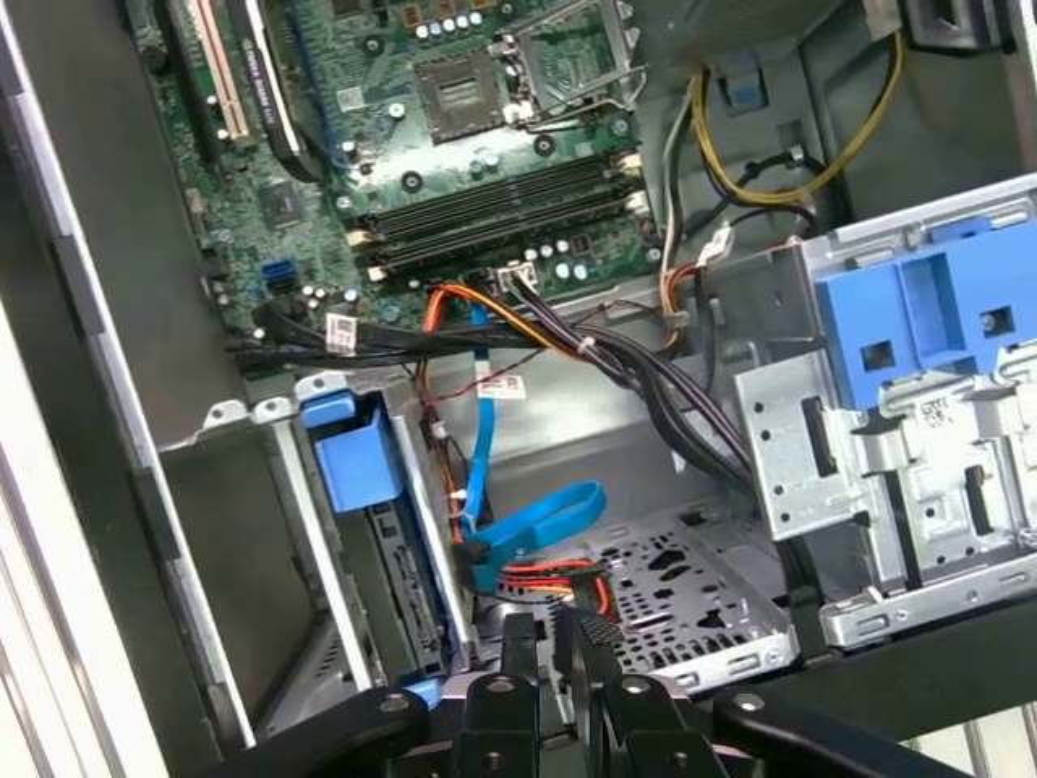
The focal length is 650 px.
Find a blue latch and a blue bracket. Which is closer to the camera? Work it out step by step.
Blue latch: pixel (948, 303), depth ≈ 21.4 cm
Blue bracket: pixel (571, 511), depth ≈ 24.8 cm
Depths: 21.4 < 24.8
Answer: blue latch
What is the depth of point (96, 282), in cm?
20.2
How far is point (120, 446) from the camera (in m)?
0.202
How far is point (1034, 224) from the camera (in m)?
0.213
